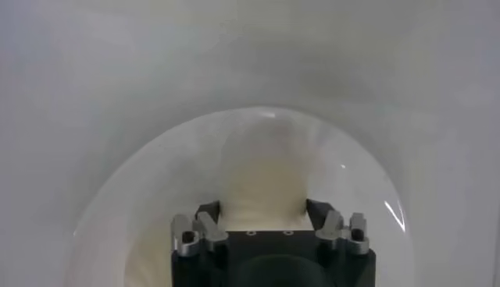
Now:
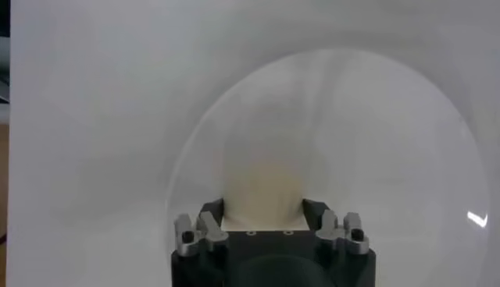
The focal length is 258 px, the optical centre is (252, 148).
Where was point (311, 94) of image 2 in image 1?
[231, 151]
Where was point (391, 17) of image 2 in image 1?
[321, 71]
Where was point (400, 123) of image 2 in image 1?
[327, 179]
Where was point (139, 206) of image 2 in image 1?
[37, 270]
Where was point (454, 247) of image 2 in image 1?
out of view
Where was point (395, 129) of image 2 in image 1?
[322, 184]
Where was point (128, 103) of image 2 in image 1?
[29, 157]
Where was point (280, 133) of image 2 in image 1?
[199, 191]
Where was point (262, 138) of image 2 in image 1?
[178, 196]
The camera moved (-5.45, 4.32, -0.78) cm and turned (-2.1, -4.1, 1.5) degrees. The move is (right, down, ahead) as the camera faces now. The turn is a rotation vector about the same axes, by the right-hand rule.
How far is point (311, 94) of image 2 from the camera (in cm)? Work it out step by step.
Match in image 1: (231, 151)
Lens distortion: small
Corrected for the turn = (231, 151) rotated by (2.1, 4.1, -1.5) degrees = (249, 142)
Shift in x = 249 - 311 = -62 px
Pixels from centre = 249 - 252 = -3 px
Depth = (focal length · move right - pixels from centre · move ahead) / shift = (258 · (-5.45) - (-3) · (-0.78)) / (-62) = (-1406.1 - 2.34) / (-62) = -1408.44 / (-62) = 22.7 cm
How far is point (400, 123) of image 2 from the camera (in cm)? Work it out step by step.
Match in image 1: (327, 179)
Lens distortion: small
Corrected for the turn = (327, 179) rotated by (2.1, 4.1, -1.5) degrees = (348, 168)
Shift in x = 348 - 400 = -52 px
Pixels from centre = 348 - 252 = 96 px
Depth = (focal length · move right - pixels from centre · move ahead) / shift = (258 · (-5.45) - 96 · (-0.78)) / (-52) = (-1406.1 - (-74.88)) / (-52) = -1331.22 / (-52) = 25.6 cm
